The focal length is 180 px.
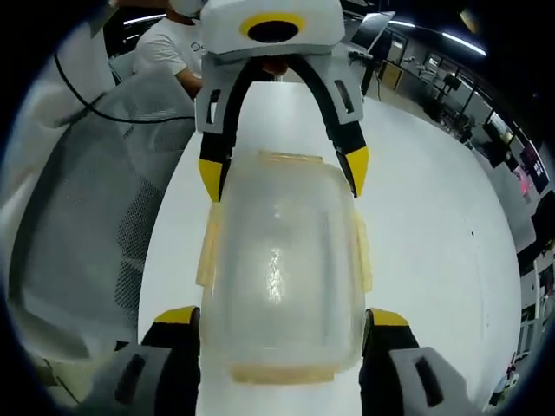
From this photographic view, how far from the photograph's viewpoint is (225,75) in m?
0.095

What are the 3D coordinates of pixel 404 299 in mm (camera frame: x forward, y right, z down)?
(170, 155, 96)

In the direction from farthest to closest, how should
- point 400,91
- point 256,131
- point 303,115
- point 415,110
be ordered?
point 400,91, point 415,110, point 303,115, point 256,131

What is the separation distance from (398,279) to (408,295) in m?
0.027

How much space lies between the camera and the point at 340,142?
0.123 meters

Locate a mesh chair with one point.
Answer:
[95,191]

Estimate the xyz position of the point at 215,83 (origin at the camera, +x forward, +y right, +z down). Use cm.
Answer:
(9.9, -4.5, -10.0)

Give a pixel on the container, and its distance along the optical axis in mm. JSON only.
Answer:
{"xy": [283, 269], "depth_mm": 160}

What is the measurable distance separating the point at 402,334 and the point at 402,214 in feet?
0.720

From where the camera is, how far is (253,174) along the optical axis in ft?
0.578

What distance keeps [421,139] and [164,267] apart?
2.107 ft

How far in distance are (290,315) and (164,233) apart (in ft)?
0.559

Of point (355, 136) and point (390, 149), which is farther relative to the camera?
point (390, 149)

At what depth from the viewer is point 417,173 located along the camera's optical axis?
0.282m

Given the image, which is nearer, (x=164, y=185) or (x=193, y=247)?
(x=193, y=247)

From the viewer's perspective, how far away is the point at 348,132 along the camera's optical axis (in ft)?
0.384

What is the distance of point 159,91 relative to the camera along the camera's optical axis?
0.735 ft

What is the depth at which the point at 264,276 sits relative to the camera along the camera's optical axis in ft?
0.516

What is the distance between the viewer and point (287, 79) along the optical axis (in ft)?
6.824
